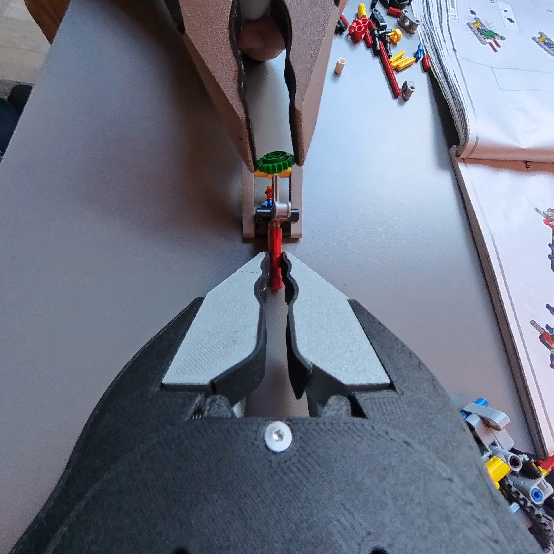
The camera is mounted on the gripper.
**farther from camera: the green gear @ column 275, row 160 than the booklet @ column 509, row 90?**
No.

**Determine whether the red axle @ column 275, row 248 is positioned at a distance of less than 31 cm from the camera.**
Yes.

**how far away is the spot at pixel column 169, row 67 from the camera in this shot**
18.7 cm.

**How far back is the spot at pixel column 395, row 20 relative to the spot at pixel column 512, row 461, as seen by the camera?**
12.1 cm.

